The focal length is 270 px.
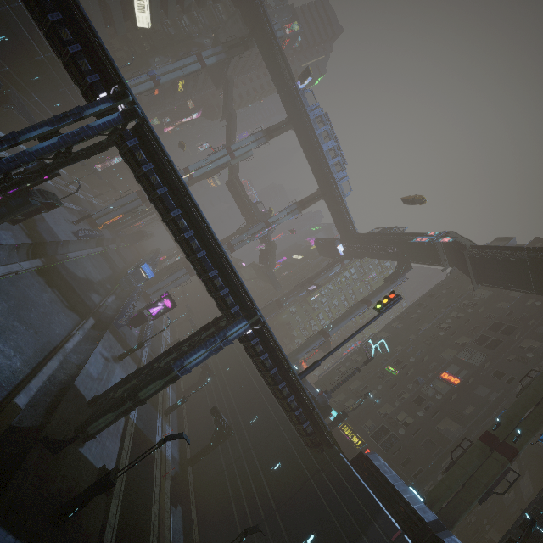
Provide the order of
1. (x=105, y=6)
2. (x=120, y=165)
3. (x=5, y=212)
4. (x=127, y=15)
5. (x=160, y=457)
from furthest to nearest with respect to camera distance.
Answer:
(x=120, y=165) → (x=127, y=15) → (x=105, y=6) → (x=160, y=457) → (x=5, y=212)

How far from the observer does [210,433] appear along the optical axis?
94.3 feet

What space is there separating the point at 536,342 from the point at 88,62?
162 ft

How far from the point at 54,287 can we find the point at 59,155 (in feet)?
52.7

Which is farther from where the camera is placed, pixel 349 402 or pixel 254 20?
pixel 254 20

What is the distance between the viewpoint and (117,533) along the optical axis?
44.7 ft

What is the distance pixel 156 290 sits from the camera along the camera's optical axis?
50344 millimetres

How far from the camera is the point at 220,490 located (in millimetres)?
22578

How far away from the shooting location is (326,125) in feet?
168

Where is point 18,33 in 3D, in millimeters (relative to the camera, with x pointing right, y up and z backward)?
(-20638, 19394, -22125)

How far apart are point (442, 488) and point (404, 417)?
11897 millimetres

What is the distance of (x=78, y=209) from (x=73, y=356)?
31842 millimetres

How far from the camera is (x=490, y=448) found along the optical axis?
20.2 meters

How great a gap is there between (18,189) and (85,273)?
18458 mm

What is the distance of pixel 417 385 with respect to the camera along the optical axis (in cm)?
3522

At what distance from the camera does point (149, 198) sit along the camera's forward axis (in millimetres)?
15203

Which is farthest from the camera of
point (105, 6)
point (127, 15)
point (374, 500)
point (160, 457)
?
point (127, 15)

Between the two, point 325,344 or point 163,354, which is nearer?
point 163,354

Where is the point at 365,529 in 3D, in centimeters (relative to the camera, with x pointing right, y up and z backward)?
(551, -1513, -1595)

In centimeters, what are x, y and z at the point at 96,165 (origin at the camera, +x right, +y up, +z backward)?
(-3646, 2216, -5650)

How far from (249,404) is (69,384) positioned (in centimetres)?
1826

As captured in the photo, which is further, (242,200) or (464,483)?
(242,200)

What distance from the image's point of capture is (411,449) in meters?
29.1
